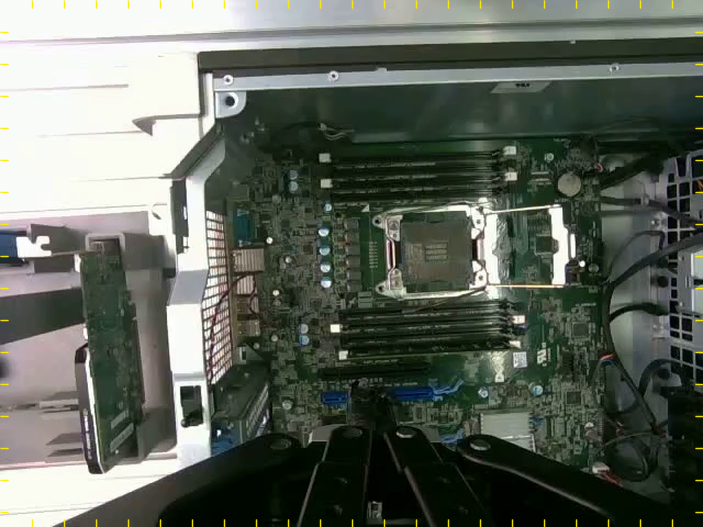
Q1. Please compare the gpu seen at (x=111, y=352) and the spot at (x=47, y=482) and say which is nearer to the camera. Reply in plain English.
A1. The gpu seen at (x=111, y=352) is closer.

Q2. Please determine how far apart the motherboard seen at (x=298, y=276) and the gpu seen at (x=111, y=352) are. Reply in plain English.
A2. ~148 mm

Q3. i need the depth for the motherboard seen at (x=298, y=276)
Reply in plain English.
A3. Estimated at 356 mm.

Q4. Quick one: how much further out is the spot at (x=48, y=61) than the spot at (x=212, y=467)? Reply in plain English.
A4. Just about 273 mm.

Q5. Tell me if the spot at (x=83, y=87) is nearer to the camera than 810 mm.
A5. Yes

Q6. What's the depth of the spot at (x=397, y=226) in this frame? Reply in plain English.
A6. It's about 355 mm away.

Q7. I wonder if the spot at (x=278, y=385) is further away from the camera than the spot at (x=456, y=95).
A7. Yes

